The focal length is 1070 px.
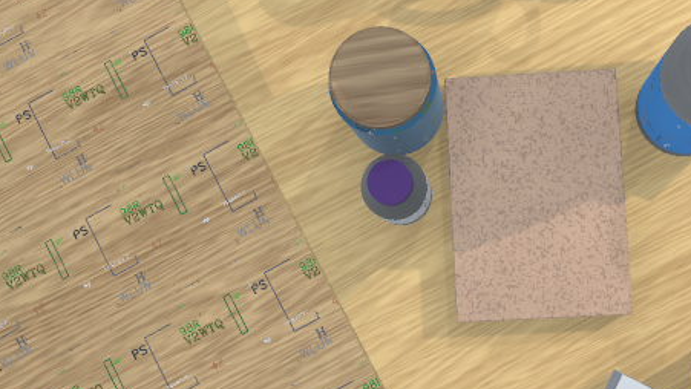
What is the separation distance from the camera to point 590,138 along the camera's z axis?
0.76 metres

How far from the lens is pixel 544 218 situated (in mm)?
761

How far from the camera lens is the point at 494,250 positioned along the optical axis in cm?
76.4

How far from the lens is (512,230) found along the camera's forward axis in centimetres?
76.3

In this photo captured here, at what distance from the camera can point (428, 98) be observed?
69.2 cm

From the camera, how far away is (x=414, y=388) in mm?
785

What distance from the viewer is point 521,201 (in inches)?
30.09

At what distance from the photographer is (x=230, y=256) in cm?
165.1

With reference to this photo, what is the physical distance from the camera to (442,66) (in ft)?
2.64
